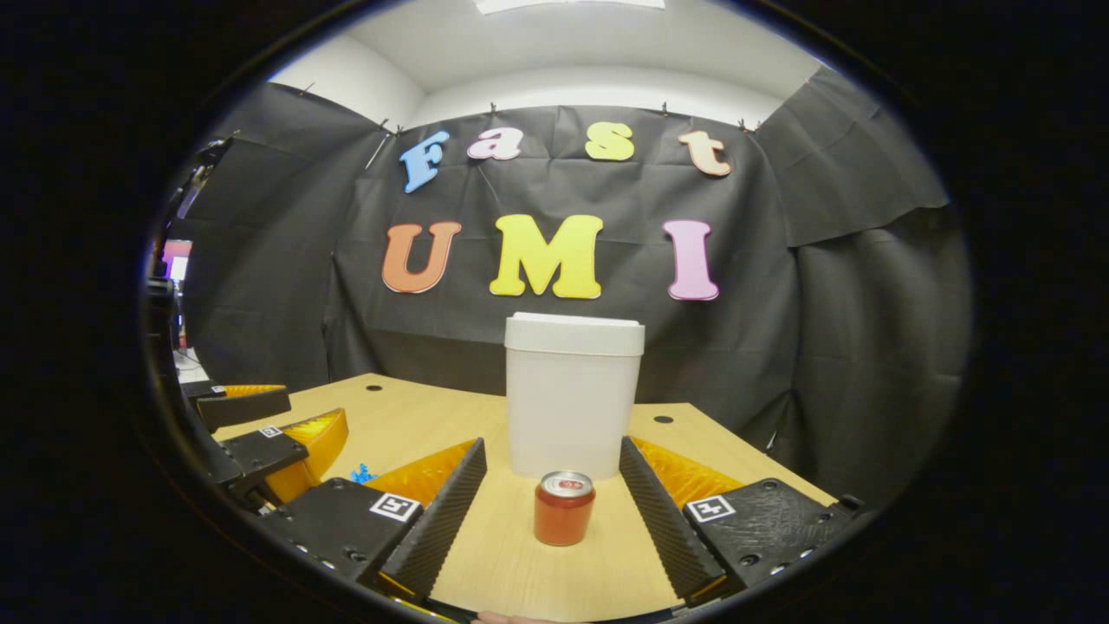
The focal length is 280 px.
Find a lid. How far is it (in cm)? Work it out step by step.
Location: (537, 332)
Edges: (506, 330), (643, 339)
Span in the image = sqrt((643 - 506)**2 + (339 - 330)**2) = 137 px
Real span ~ 19.3 cm
Depth = focal length * real span / span in the image = 280 * 19.3 / 137 = 39.4 cm
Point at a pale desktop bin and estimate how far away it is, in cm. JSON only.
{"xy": [575, 354], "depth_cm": 37.2}
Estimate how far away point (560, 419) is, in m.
0.377
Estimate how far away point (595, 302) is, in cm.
83.9
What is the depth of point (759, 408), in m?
0.732
